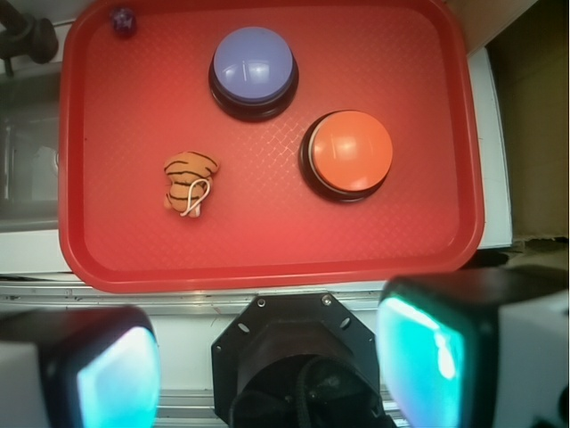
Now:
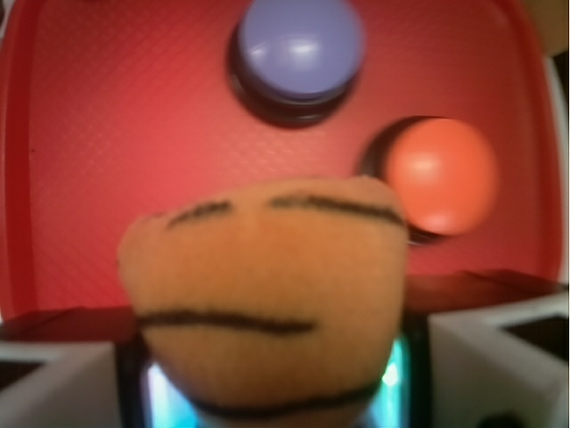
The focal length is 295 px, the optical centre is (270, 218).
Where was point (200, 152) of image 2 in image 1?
[192, 139]
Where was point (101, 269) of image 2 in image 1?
[127, 215]
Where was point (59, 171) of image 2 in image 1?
[101, 152]
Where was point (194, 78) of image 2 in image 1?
[188, 90]
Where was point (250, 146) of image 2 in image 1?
[224, 135]
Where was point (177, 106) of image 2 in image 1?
[177, 109]
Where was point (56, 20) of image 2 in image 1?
[99, 53]
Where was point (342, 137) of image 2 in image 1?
[287, 128]
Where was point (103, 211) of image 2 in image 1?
[129, 178]
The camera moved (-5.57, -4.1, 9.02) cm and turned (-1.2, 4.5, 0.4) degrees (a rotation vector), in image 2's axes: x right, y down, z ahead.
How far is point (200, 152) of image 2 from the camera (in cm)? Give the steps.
Match in image 1: (192, 139)
Lens distortion: small
Corrected for the turn = (192, 139) rotated by (1.2, -4.5, -0.4) degrees = (165, 131)
Disparity in x = 165 - 200 = -35 px
Pixels from centre = 165 - 270 = -105 px
Depth = (focal length * move right - pixels from centre * move ahead) / disparity = (295 * (-5.57) - (-105) * 9.02) / (-35) = (-1643.15 - (-947.1)) / (-35) = -696.05 / (-35) = 19.9 cm
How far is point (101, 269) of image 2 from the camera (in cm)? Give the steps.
Match in image 1: (127, 215)
Lens distortion: small
Corrected for the turn = (127, 215) rotated by (1.2, -4.5, -0.4) degrees = (97, 210)
Disparity in y = 210 - 269 = -59 px
Pixels from centre = 210 - 218 = -8 px
Depth = (focal length * move down - pixels from centre * move ahead) / disparity = (295 * (-4.1) - (-8) * 9.02) / (-59) = (-1209.5 - (-72.16)) / (-59) = -1137.34 / (-59) = 19.3 cm
